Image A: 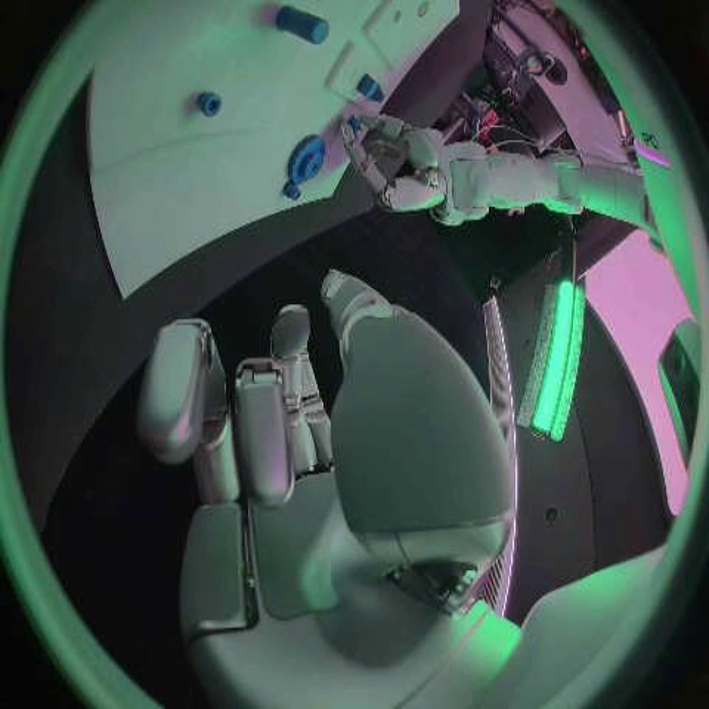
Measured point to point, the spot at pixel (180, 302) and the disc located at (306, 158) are twenty-two centimetres apart.
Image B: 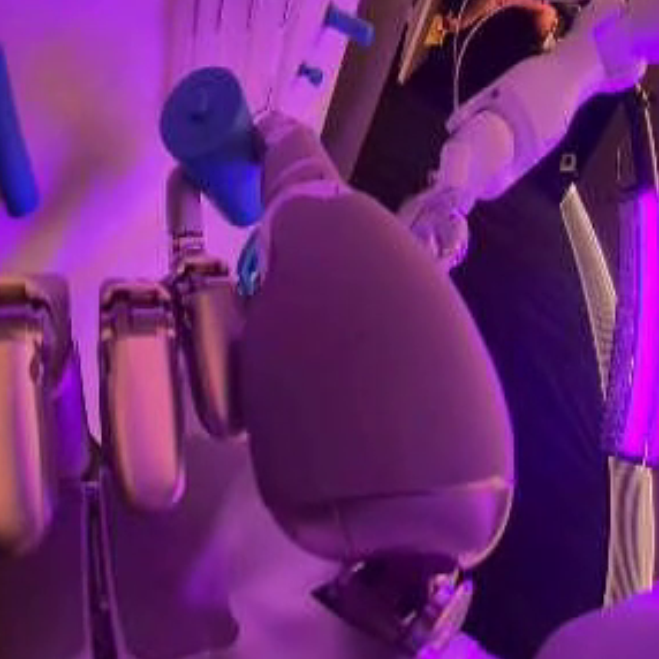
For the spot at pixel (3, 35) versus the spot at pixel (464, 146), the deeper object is the spot at pixel (464, 146).
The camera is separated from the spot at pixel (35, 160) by seven centimetres.
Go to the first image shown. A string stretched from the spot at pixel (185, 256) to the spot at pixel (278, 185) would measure fourteen centimetres.
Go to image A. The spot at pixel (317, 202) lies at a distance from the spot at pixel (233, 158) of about twenty-four centimetres.
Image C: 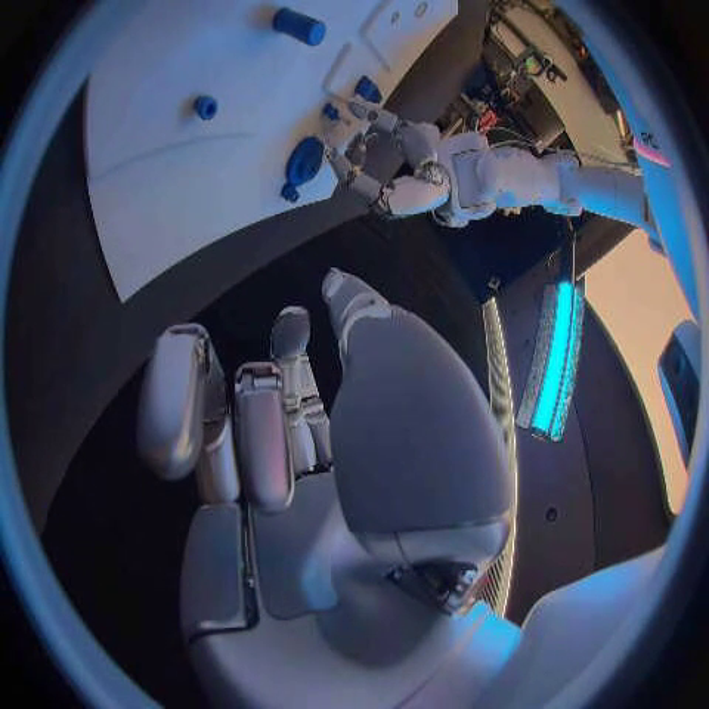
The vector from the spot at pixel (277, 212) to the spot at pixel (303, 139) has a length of ten centimetres.
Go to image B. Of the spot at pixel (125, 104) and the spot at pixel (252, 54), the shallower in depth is the spot at pixel (125, 104).
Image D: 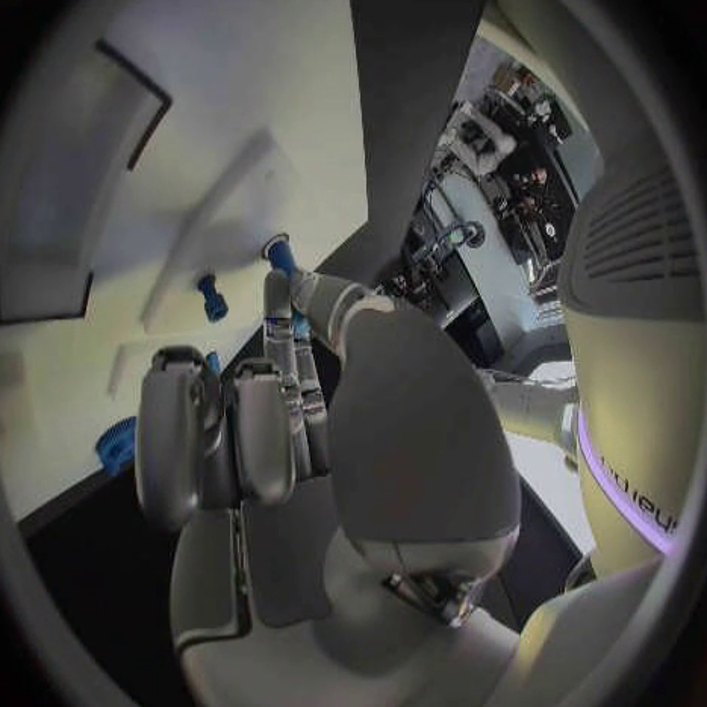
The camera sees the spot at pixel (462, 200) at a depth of two hundred twenty-three centimetres.
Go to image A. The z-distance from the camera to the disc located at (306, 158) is twenty-one centimetres.
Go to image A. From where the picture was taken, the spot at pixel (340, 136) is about twenty-four centimetres away.
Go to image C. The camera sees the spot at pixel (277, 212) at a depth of twenty-six centimetres.
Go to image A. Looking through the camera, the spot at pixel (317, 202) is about thirty-six centimetres away.
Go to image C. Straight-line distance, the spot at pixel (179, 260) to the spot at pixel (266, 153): thirteen centimetres.
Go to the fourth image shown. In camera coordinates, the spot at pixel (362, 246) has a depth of twenty-nine centimetres.
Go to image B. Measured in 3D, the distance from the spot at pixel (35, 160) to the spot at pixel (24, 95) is two centimetres.
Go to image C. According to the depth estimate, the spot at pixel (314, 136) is twenty centimetres from the camera.
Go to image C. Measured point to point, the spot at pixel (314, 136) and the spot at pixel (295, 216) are fourteen centimetres apart.
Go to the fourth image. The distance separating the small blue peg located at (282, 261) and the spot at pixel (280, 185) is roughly four centimetres.
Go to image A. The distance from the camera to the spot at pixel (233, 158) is fourteen centimetres.
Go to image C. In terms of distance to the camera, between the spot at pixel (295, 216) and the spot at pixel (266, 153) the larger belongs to the spot at pixel (295, 216).
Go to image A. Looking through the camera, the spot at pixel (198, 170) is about eleven centimetres away.
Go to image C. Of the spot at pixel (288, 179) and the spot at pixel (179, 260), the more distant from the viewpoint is the spot at pixel (288, 179).
